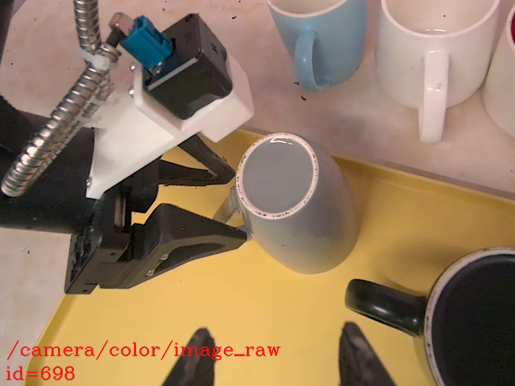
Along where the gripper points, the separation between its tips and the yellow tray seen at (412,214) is 0.168m.
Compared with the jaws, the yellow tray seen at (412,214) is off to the right.
